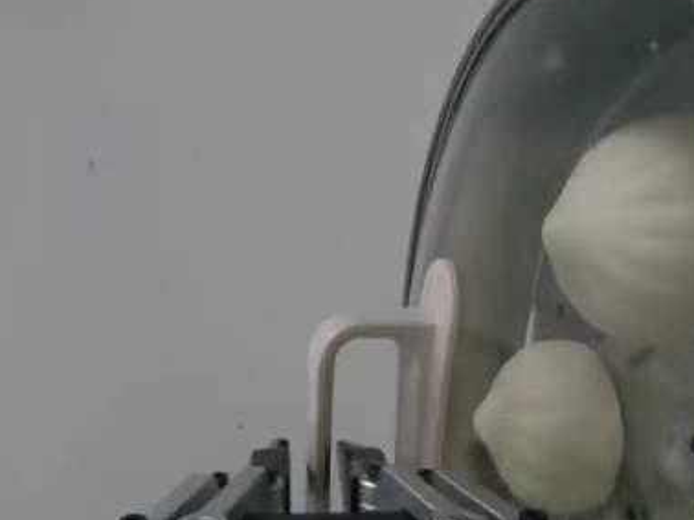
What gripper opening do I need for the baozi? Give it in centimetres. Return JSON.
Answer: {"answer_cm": 5.8}
